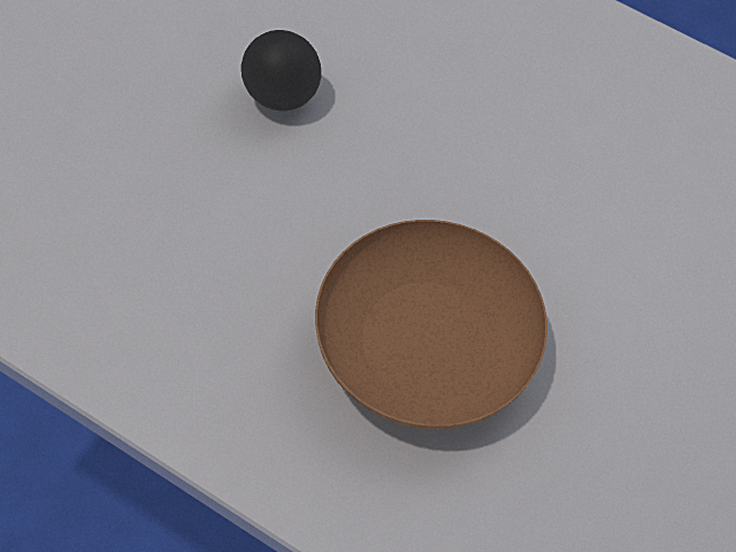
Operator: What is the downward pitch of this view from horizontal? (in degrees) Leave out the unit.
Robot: 59
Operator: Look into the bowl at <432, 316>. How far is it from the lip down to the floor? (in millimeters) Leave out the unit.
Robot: 31
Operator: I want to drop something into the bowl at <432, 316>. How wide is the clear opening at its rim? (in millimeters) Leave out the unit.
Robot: 140
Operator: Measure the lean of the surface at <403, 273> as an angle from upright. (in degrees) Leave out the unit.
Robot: 62
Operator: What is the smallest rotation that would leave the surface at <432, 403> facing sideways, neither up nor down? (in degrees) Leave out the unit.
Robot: 66
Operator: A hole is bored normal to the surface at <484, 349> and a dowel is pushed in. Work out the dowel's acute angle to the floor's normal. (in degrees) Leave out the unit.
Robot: 0
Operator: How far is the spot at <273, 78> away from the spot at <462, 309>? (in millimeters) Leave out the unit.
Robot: 207
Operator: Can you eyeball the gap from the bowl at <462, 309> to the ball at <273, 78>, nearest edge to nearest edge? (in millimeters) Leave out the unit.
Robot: 126
